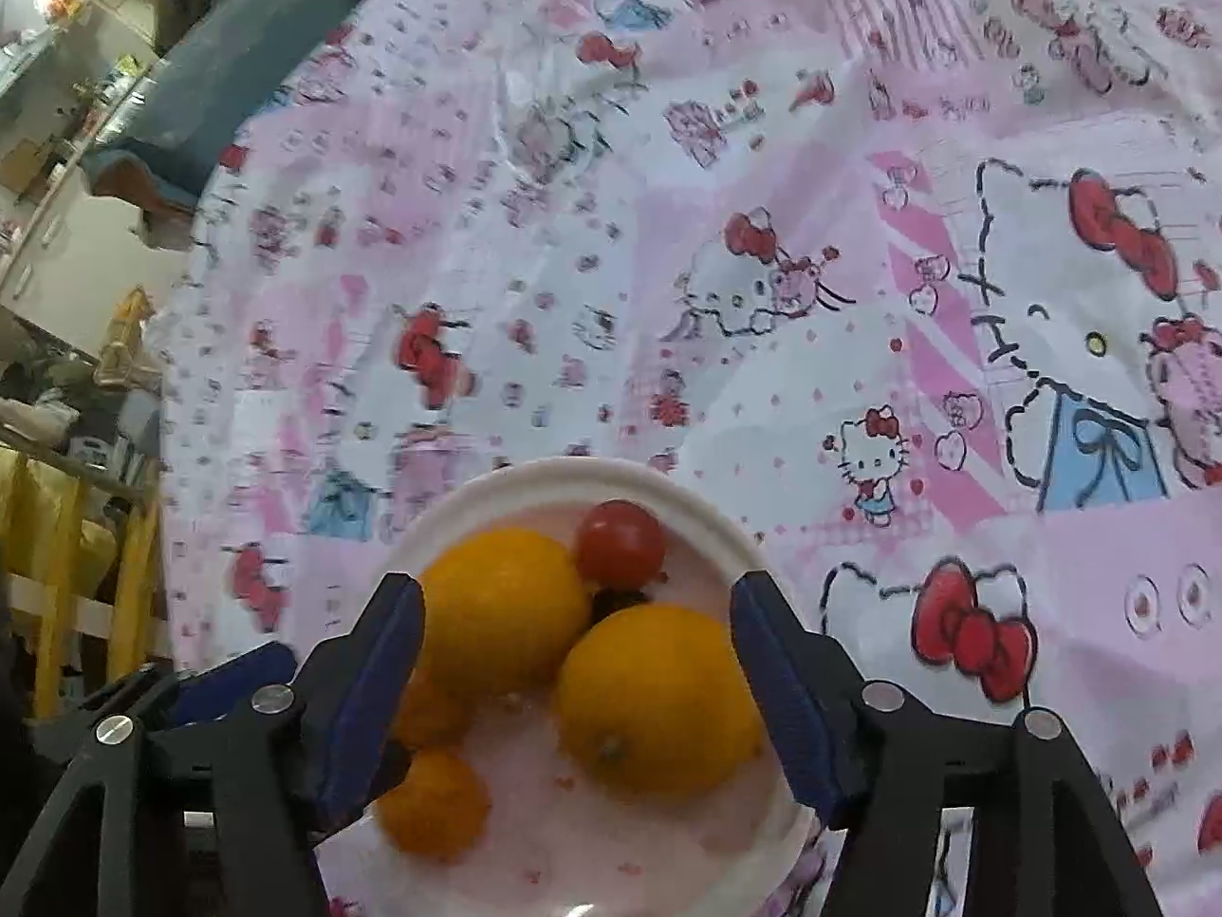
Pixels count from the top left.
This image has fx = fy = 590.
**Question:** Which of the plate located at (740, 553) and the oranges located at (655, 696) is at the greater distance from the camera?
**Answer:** the plate

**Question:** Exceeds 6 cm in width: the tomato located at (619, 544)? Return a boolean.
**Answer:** false

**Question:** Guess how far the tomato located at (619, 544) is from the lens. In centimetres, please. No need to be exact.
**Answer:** 19 cm

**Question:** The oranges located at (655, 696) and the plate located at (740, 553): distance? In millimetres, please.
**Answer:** 55 mm

